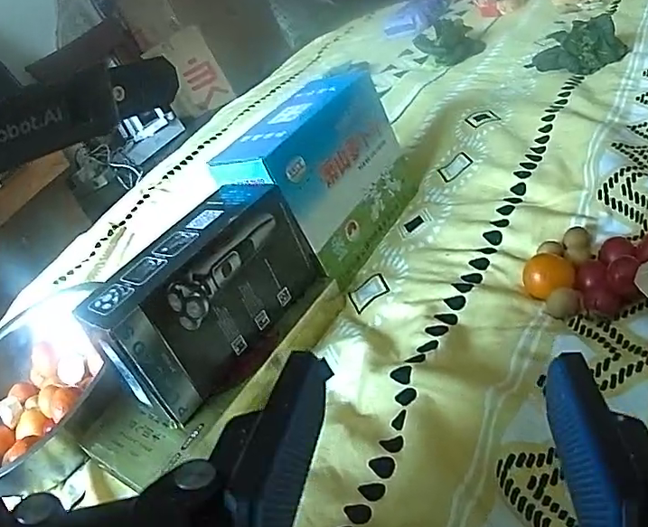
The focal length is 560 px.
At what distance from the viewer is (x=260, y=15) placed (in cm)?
206.6

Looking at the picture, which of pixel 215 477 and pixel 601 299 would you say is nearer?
pixel 215 477

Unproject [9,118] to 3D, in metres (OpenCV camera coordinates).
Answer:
(-0.085, -0.036, 0.127)

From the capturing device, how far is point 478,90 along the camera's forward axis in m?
0.736

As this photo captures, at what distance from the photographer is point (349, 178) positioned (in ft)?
1.728

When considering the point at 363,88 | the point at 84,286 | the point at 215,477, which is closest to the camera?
the point at 215,477

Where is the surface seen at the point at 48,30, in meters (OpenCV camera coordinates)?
(-1.089, -0.849, 1.803)

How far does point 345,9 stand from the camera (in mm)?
2329

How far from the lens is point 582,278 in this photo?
37.8 centimetres

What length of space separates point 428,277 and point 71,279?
639 mm

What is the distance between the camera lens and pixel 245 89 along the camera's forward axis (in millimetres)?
1947

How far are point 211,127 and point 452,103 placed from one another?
0.640 m

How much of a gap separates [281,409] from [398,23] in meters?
1.181

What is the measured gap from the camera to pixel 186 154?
3.676 ft

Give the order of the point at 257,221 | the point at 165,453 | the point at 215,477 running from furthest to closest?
1. the point at 257,221
2. the point at 165,453
3. the point at 215,477

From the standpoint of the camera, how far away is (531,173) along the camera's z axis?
513mm

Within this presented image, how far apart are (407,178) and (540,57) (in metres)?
0.303

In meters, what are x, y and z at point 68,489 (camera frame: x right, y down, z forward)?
(-0.234, 0.198, 0.429)

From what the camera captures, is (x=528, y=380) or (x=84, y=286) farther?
(x=84, y=286)

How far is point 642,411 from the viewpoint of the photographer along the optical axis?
278 millimetres

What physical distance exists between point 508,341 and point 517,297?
49 millimetres

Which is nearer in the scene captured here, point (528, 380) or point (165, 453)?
point (528, 380)

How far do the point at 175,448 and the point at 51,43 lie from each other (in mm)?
1962
